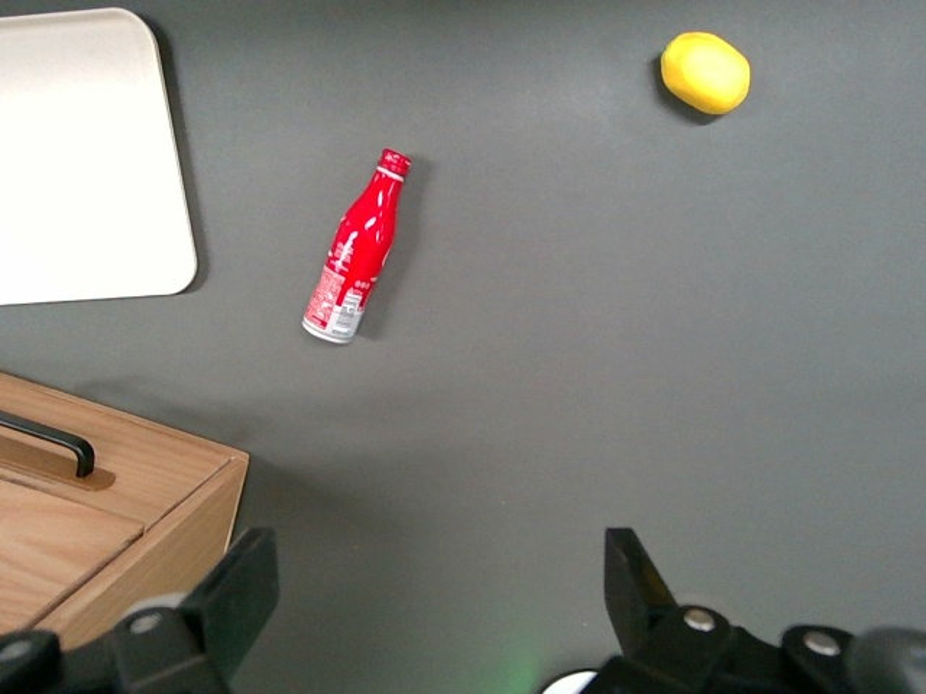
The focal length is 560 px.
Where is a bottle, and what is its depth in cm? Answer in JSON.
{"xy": [362, 245], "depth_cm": 50.9}
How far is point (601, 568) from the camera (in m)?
0.626
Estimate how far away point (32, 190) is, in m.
0.559
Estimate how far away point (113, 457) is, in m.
0.527
